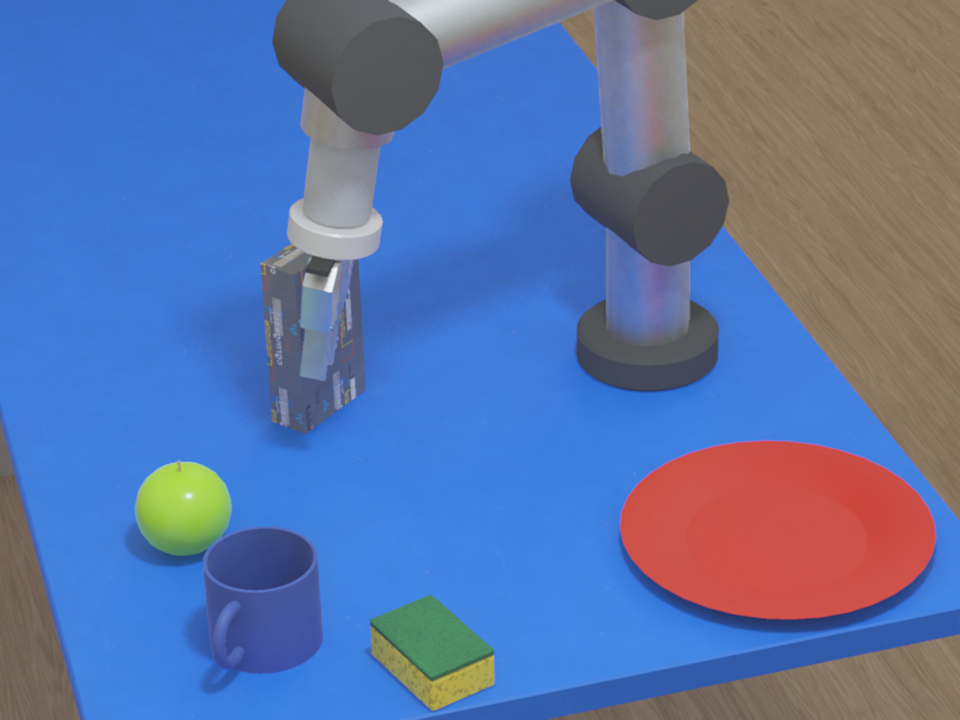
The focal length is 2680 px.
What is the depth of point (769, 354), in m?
2.54
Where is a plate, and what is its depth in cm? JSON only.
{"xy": [777, 529], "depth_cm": 228.6}
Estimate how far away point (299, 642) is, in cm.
213.6
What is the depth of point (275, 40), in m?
2.23
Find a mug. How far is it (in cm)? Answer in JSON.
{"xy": [263, 616], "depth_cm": 210.9}
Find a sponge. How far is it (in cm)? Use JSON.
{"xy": [432, 652], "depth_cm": 209.8}
